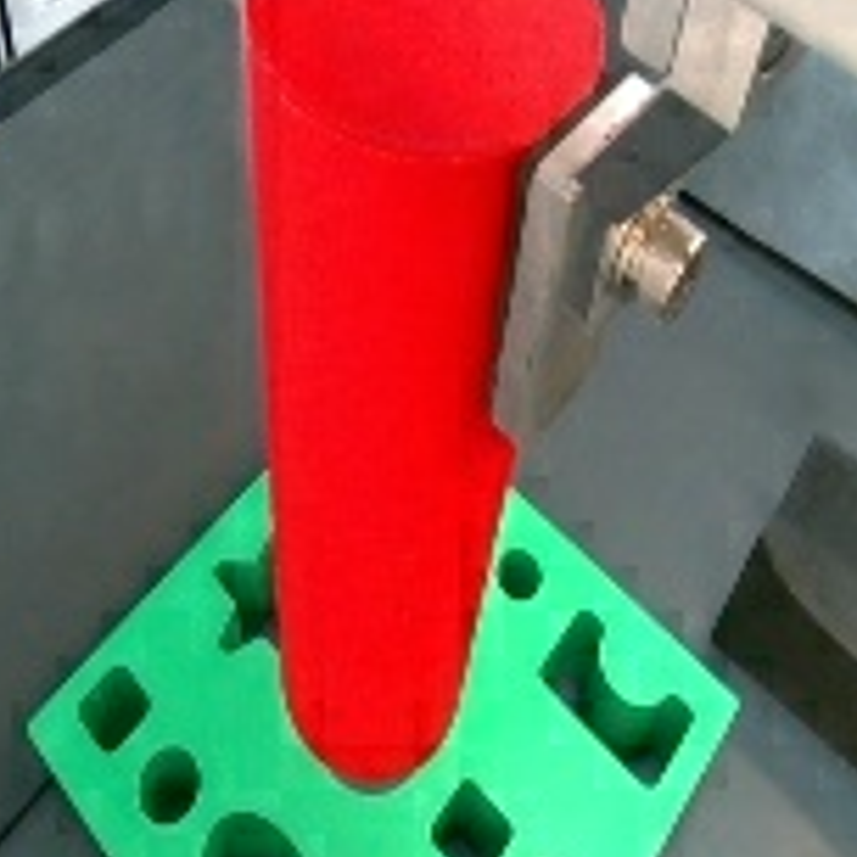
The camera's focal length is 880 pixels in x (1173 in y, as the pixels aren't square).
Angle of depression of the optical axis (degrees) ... 51
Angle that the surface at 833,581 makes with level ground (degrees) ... 1
